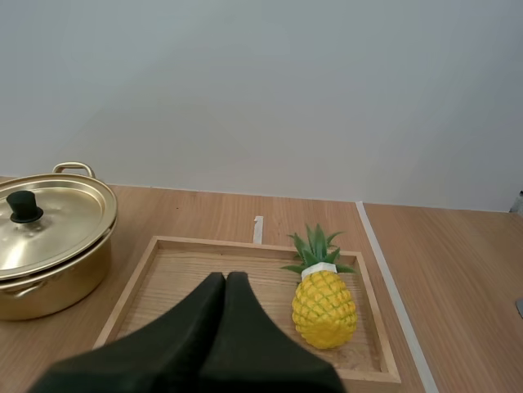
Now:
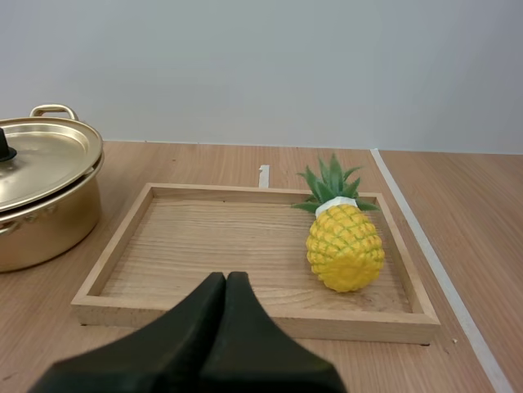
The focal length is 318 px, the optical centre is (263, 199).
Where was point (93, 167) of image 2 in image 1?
[110, 228]
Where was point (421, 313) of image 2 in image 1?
[386, 371]
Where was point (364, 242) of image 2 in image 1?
[340, 310]
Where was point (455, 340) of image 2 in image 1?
out of view
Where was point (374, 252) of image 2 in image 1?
[348, 318]
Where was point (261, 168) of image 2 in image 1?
[255, 219]
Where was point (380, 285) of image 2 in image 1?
[354, 342]
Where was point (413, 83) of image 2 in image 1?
[394, 148]
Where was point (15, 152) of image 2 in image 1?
[42, 212]
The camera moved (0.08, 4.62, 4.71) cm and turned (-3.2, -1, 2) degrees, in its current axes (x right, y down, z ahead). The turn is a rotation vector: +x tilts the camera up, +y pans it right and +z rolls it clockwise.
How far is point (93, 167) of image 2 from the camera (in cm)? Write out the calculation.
Match in image 1: (110, 228)
Lens distortion: small
With the camera's turn undone = (110, 228) rotated by (3.2, 1, -2) degrees = (118, 215)
Disparity in y = 215 - 167 = 48 px
Pixels from centre = 215 - 199 = 16 px
Depth = (focal length * move down - pixels from centre * move ahead) / disparity = (318 * 4.62 - 16 * 4.71) / 48 = (1469.16 - 75.36) / 48 = 1393.8 / 48 = 29.0 cm
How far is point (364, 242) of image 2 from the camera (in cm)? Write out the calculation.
Match in image 1: (340, 310)
Lens distortion: small
With the camera's turn undone = (340, 310) rotated by (3.2, 1, -2) degrees = (348, 288)
Disparity in y = 288 - 242 = 46 px
Pixels from centre = 288 - 199 = 89 px
Depth = (focal length * move down - pixels from centre * move ahead) / disparity = (318 * 4.62 - 89 * 4.71) / 46 = (1469.16 - 419.19) / 46 = 1049.97 / 46 = 22.8 cm
